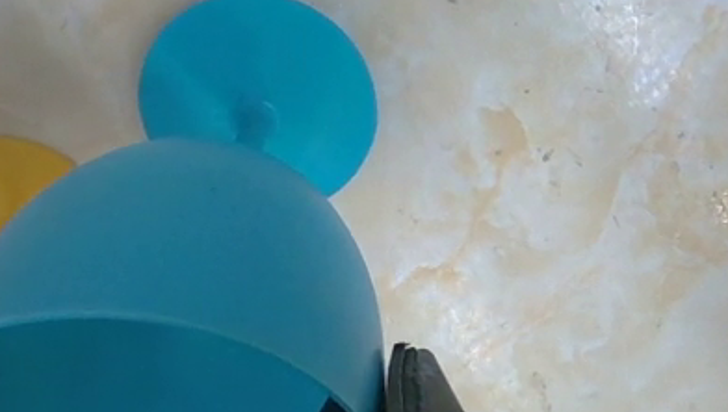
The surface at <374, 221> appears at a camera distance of 27.9 cm.
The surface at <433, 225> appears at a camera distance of 28.0 cm.
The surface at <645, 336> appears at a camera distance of 28.9 cm.
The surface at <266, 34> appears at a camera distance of 25.8 cm.
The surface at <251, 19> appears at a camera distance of 25.8 cm.
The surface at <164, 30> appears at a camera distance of 25.9 cm.
